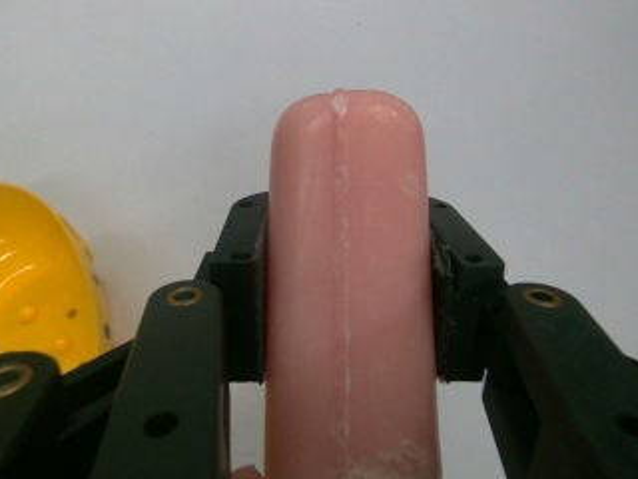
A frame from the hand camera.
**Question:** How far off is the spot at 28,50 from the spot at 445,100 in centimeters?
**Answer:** 26.8 cm

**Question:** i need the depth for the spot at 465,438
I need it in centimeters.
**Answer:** 19.7 cm

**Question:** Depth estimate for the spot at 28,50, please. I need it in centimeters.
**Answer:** 26.8 cm

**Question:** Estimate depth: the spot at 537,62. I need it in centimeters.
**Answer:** 30.6 cm

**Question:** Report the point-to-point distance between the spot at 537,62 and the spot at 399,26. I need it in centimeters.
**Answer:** 10.0 cm

